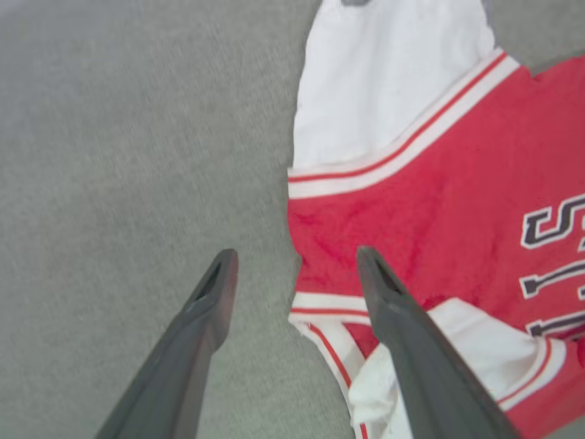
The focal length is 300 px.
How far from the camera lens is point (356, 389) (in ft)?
0.636

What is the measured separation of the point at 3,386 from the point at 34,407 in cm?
2.9

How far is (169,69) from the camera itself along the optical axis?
0.219m

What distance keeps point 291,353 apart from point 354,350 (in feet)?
0.144

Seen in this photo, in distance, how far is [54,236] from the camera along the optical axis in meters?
0.217

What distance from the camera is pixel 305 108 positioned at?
7.97 inches

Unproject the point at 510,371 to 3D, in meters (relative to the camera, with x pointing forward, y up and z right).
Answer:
(0.192, -0.101, 0.144)

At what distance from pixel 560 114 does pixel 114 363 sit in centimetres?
36.3

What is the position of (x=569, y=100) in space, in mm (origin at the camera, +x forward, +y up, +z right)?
(201, 86, 200)

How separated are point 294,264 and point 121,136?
0.516 feet

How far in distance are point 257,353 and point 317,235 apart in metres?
0.093

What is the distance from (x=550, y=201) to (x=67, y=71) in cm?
37.1

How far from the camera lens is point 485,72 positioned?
0.198m

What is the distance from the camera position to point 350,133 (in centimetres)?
20.1

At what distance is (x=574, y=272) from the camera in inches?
7.99

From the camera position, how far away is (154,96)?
0.715 ft

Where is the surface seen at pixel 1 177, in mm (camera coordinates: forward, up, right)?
(222, 32, -223)

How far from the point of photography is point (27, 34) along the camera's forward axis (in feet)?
0.753
